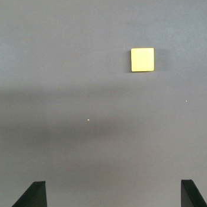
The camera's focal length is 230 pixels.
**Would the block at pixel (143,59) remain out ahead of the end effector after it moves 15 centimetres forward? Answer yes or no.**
yes

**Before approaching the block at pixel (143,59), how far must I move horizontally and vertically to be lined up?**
right: 4 centimetres; up: 11 centimetres

